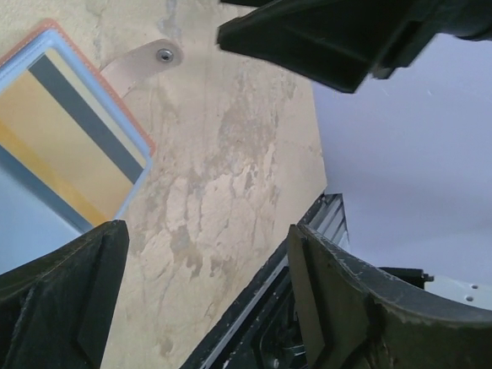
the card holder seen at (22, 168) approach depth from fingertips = 31 millimeters
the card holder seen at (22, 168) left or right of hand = left
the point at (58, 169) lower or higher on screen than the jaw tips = higher
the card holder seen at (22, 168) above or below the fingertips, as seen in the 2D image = above
